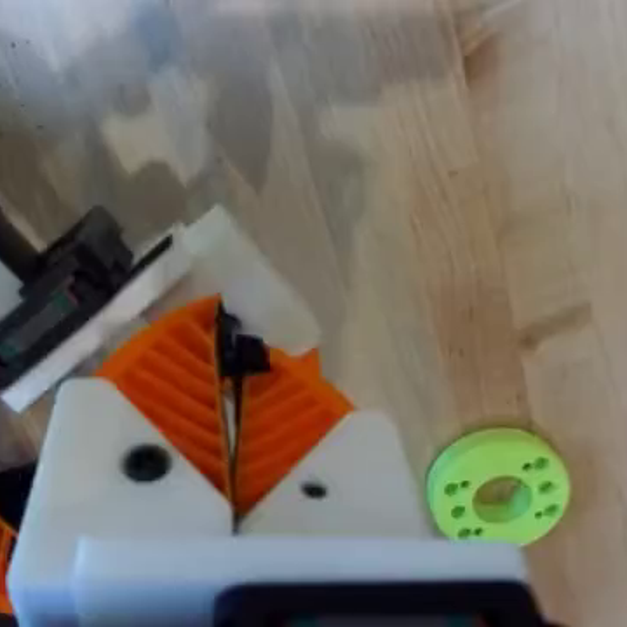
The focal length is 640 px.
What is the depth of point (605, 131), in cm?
34.7
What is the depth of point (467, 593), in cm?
10.0
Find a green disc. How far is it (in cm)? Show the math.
Pixel: (498, 478)
Opposite edges: (427, 486), (570, 486)
Apparent size = 570 − 427 = 143 px
Real size ≈ 9.0 cm
Distance = focal length × real size / apparent size = 640 × 9.0 / 143 = 40.3 cm
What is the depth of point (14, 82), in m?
0.34
